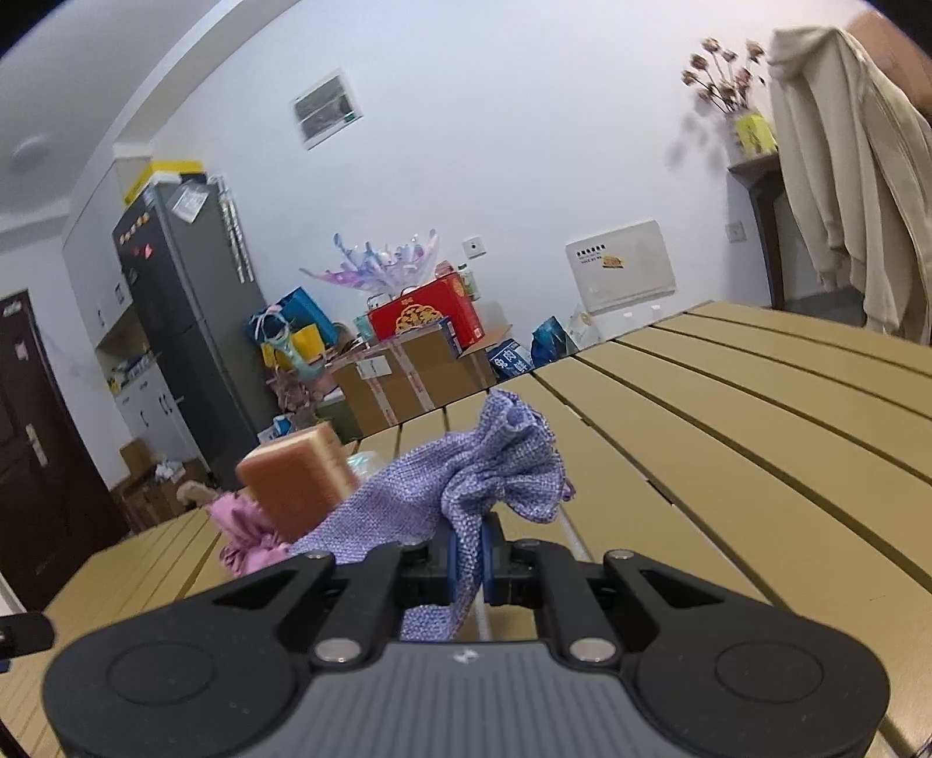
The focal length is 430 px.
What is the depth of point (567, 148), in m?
1.588
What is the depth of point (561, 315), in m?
1.909
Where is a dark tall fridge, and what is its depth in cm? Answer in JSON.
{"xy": [192, 295], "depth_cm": 177.7}
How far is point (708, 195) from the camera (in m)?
1.499
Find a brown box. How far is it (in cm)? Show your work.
Location: (415, 372)
Opposite edges: (347, 399), (495, 341)
Span in pixels = √((495 - 347)² + (399 - 341)²) = 159 px
Real span ≈ 62.0 cm
Depth = focal length · real span / span in pixels = 430 · 62.0 / 159 = 167.7 cm
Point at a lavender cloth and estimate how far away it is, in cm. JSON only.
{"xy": [458, 474], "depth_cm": 14.1}
